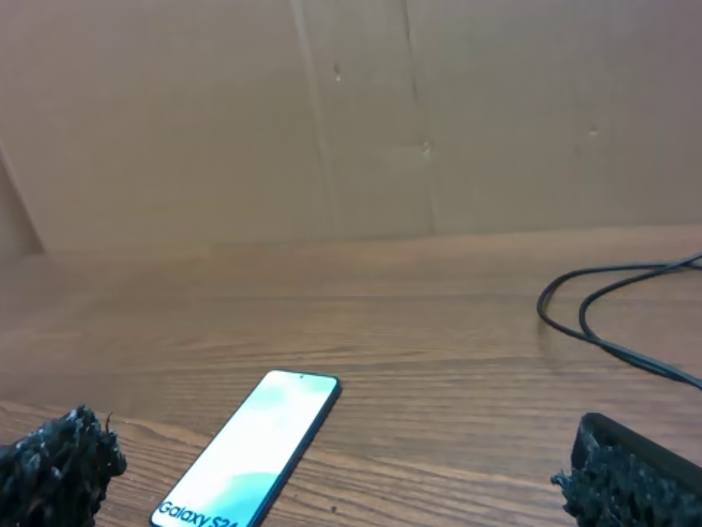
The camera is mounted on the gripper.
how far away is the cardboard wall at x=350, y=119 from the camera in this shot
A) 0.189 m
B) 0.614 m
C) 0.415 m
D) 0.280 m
B) 0.614 m
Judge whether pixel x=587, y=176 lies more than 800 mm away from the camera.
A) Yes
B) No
B) No
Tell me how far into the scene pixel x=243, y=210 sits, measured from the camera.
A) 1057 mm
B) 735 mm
B) 735 mm
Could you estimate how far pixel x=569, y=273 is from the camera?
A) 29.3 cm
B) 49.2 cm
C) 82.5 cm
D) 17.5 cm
B) 49.2 cm
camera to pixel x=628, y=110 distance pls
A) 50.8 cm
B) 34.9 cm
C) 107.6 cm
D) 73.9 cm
A) 50.8 cm
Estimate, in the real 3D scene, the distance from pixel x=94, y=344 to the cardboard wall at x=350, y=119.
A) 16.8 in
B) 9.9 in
A) 16.8 in
